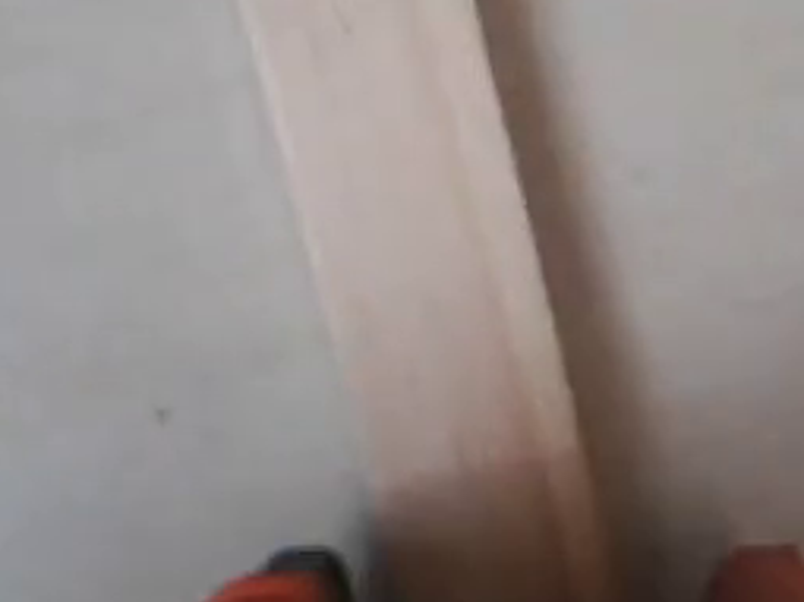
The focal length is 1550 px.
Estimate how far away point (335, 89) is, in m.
0.126
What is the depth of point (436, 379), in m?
0.126
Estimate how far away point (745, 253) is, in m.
0.129
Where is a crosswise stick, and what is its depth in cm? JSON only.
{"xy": [370, 42], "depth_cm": 12.6}
